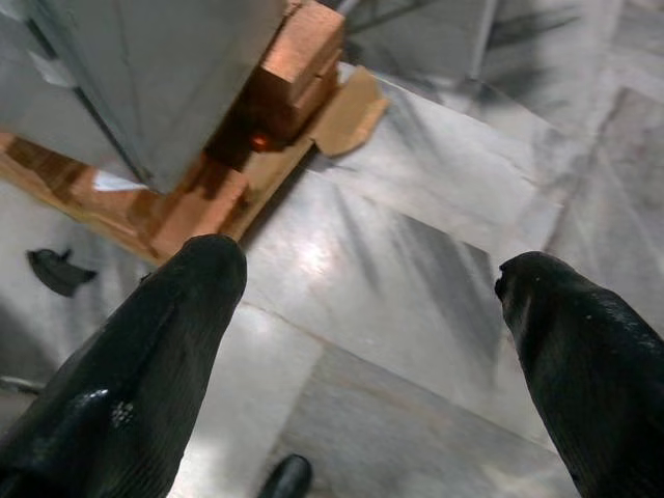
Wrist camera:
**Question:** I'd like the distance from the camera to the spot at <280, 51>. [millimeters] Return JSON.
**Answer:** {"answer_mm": 758}

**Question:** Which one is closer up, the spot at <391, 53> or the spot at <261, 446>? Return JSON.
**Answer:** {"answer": "spot at <261, 446>"}

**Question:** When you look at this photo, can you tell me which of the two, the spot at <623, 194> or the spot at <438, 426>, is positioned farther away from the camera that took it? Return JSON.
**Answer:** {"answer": "spot at <623, 194>"}

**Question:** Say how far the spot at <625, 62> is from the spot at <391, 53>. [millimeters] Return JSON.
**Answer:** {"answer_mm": 618}

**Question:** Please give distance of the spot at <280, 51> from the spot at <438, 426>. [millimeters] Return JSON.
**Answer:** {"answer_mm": 732}

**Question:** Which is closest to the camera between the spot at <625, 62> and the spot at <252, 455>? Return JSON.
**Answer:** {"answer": "spot at <252, 455>"}

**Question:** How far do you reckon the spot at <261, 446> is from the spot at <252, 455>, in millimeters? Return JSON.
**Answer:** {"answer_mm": 20}

